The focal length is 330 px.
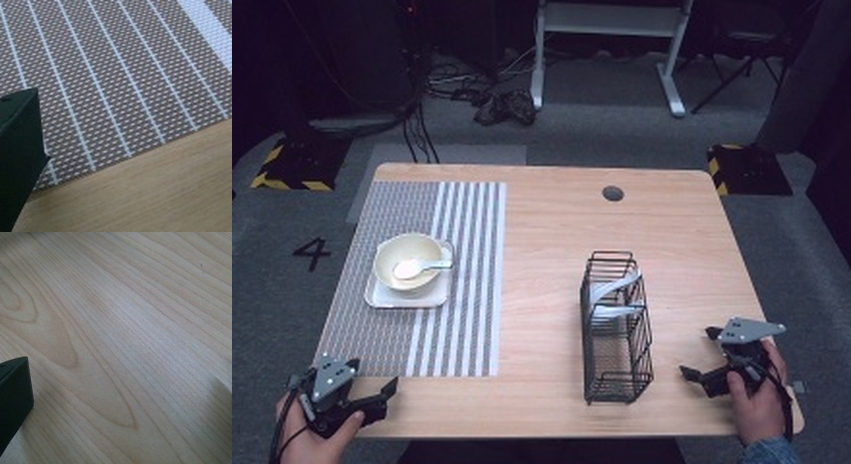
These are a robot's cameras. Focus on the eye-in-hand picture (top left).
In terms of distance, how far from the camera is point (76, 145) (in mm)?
115

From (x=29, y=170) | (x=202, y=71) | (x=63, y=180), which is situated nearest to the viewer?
(x=29, y=170)

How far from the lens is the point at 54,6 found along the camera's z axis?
0.150 meters

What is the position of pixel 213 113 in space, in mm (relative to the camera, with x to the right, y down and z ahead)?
(35, -1, 119)

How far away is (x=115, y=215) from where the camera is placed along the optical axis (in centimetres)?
10.2

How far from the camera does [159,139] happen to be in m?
0.115

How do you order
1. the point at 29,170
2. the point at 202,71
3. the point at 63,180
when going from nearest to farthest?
the point at 29,170
the point at 63,180
the point at 202,71

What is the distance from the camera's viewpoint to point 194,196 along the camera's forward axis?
10.5 cm

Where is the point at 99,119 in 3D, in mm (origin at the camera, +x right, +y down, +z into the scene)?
(-6, 1, 119)

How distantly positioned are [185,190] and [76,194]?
0.034 metres

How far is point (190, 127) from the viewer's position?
0.117 m

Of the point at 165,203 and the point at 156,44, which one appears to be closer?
the point at 165,203

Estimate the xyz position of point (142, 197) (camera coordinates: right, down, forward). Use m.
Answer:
(0.009, 0.026, 0.105)

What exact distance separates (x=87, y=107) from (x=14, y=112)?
0.044 metres

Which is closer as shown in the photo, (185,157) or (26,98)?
(26,98)

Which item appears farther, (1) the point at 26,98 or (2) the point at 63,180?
(2) the point at 63,180

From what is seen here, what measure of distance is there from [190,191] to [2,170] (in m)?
0.060

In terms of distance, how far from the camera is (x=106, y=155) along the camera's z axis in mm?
112

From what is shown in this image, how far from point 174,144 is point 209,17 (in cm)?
6.6

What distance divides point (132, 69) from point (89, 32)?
2.7 cm

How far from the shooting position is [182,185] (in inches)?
4.19

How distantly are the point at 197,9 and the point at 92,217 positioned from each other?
0.101m

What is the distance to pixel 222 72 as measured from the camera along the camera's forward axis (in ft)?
0.422
